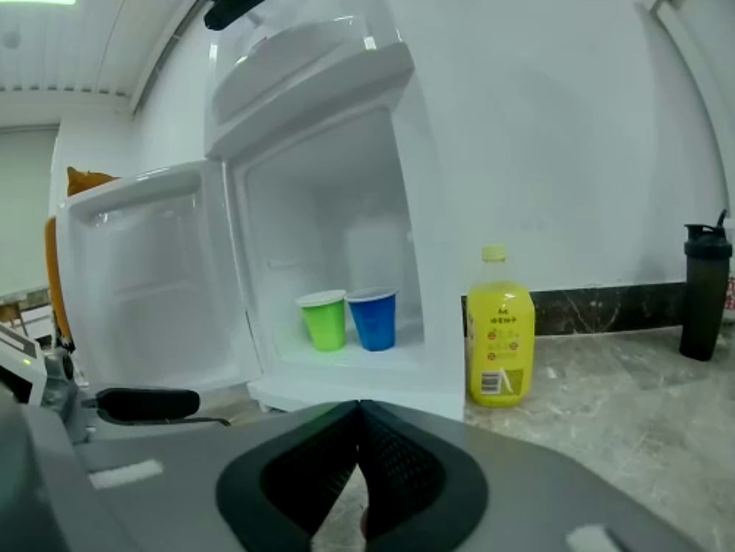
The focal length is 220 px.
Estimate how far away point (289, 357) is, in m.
0.304
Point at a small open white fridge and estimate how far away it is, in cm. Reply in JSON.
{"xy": [321, 116], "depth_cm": 20.5}
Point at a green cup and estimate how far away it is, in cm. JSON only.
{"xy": [324, 321], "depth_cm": 29.2}
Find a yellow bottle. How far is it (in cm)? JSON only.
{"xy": [500, 346], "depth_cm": 20.9}
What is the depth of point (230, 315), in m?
0.282
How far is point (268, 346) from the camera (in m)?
0.304
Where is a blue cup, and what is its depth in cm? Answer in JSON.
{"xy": [374, 318], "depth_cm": 27.0}
